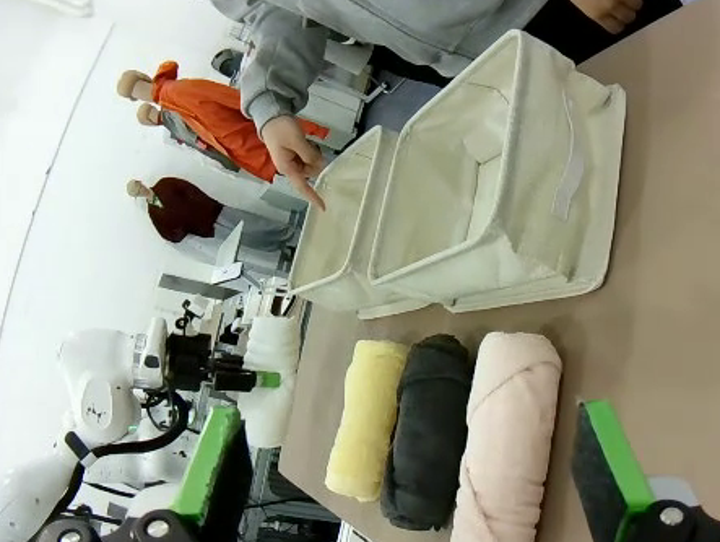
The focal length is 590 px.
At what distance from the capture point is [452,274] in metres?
0.57

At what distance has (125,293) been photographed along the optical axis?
4.57m

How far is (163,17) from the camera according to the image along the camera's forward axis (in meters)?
4.88

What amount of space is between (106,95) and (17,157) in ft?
3.21

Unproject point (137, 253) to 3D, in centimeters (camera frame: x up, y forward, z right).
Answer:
(14.3, 468.9, -185.9)

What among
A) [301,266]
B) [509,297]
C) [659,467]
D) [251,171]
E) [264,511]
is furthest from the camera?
[251,171]

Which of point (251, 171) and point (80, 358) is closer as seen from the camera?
point (80, 358)

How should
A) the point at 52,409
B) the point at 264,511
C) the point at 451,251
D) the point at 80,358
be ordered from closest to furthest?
the point at 451,251 → the point at 80,358 → the point at 264,511 → the point at 52,409

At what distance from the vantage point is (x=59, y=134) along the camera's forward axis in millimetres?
4483

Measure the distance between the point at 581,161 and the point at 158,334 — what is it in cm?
63.3

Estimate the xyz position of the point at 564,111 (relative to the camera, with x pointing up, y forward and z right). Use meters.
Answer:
(0.149, 0.511, 0.188)

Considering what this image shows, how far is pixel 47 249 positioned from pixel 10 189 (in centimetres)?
60.0

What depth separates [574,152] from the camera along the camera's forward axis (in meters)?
0.51

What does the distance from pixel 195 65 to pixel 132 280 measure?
2222mm

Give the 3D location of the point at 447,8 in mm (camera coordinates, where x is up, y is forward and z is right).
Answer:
(341, 711, 108)

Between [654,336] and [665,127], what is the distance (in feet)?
0.62

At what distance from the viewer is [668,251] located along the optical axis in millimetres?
429

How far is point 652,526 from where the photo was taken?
8.7cm

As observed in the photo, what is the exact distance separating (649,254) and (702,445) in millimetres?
170

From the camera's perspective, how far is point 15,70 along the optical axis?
4.35 m

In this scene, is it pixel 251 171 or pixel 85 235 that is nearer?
pixel 251 171

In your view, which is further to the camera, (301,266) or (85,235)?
(85,235)

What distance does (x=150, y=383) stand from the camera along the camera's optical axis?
833 millimetres
